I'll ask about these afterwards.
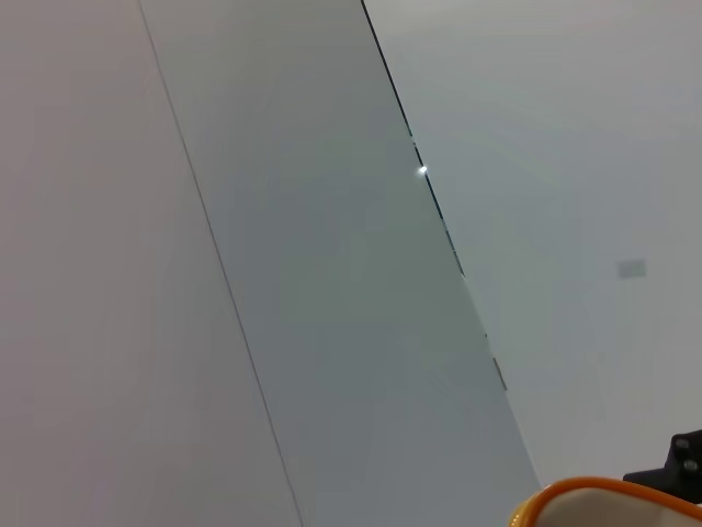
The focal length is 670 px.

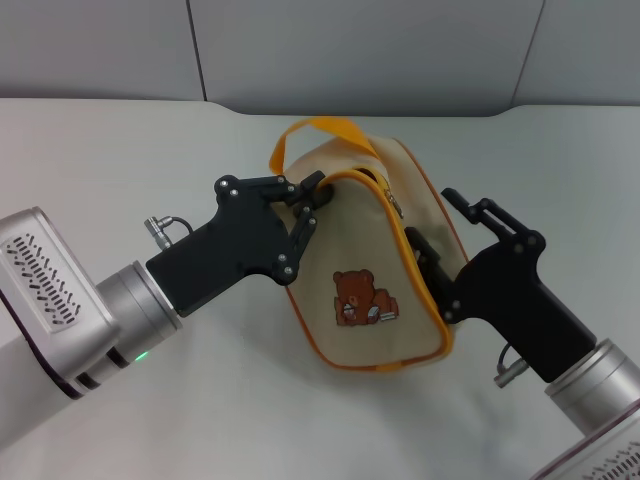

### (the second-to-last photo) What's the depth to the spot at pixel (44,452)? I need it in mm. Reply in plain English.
Approximately 435 mm.

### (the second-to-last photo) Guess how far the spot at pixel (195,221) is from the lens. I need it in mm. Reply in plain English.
Its depth is about 593 mm.

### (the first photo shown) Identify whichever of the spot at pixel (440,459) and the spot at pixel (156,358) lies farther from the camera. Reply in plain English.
I'd go with the spot at pixel (440,459).

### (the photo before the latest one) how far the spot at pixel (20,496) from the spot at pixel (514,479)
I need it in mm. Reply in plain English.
Estimated: 603 mm.

